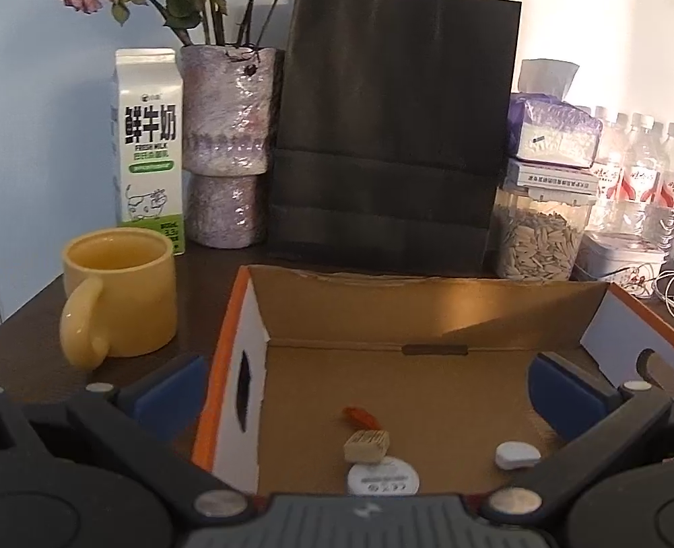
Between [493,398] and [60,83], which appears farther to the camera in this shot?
[60,83]

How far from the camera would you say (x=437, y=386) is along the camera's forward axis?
0.379m

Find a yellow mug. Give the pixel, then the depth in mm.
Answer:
[120,293], 349 mm

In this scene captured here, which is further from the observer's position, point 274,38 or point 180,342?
point 274,38

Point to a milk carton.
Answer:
(149, 151)

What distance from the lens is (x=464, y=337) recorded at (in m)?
0.425

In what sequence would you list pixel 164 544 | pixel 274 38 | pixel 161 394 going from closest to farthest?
pixel 164 544 < pixel 161 394 < pixel 274 38

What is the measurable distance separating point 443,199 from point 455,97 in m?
0.116

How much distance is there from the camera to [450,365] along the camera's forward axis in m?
0.408

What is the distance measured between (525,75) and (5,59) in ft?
2.621

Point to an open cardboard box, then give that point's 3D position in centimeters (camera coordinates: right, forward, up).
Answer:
[427,310], at (7.4, 41.0, -3.0)

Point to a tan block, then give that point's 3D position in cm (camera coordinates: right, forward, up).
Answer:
[367,446], at (1.8, 29.4, -10.5)

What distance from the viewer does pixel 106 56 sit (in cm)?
62.6

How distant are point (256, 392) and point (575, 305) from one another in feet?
0.950

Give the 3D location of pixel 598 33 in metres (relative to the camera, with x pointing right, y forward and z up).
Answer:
(0.356, 0.561, 0.324)

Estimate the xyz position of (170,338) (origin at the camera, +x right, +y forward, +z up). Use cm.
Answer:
(-14.0, 40.6, -5.6)

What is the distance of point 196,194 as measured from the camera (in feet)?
1.938

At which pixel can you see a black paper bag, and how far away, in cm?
[396,128], 53.6 cm

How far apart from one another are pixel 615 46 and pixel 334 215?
18.04 inches

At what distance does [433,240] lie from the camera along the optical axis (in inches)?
22.65

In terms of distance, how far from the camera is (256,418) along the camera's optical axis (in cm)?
31.5

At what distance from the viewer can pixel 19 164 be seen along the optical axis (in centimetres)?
69.9

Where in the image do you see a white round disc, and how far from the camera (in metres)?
[383, 479], 0.277 metres
